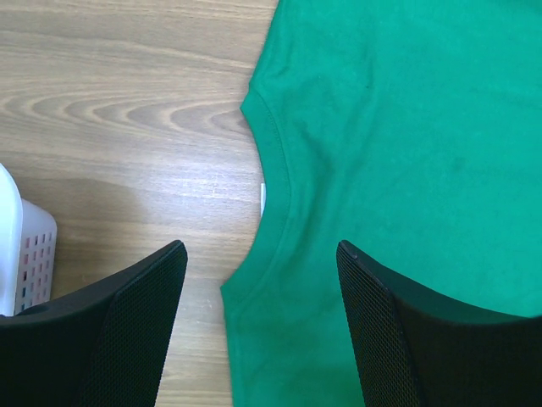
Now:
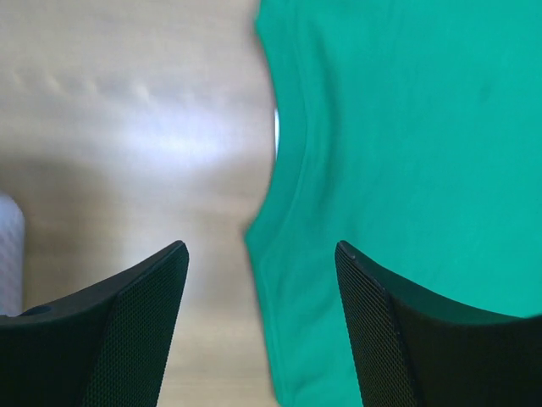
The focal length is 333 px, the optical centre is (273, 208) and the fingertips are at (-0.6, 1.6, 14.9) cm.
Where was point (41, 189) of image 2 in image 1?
[74, 206]
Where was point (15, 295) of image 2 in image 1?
[43, 297]
